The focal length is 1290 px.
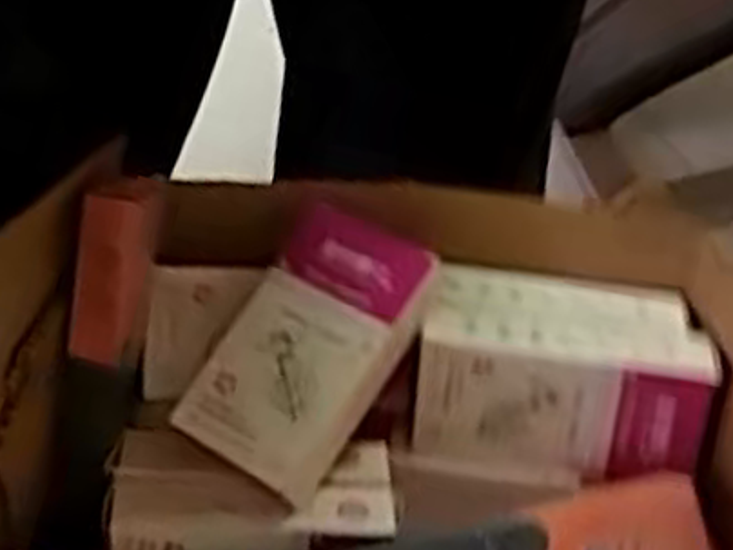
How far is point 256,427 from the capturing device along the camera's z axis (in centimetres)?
56.8

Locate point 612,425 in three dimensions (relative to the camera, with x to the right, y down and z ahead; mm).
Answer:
(105, 66, 604)

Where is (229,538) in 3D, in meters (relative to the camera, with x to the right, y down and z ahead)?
(-0.062, 0.114, 0.569)

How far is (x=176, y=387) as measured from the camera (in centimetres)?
61.1

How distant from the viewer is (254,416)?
1.873 feet

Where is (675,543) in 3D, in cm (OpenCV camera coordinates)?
(12.6, 11.2, 58.2)

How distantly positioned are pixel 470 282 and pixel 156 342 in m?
0.152

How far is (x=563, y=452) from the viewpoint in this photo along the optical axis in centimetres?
63.7

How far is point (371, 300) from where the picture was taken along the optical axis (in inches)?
23.16

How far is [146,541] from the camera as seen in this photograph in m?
0.566

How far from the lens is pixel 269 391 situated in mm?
576

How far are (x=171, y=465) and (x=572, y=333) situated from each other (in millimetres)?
189

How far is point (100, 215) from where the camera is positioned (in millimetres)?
560

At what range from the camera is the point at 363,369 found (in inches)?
22.56
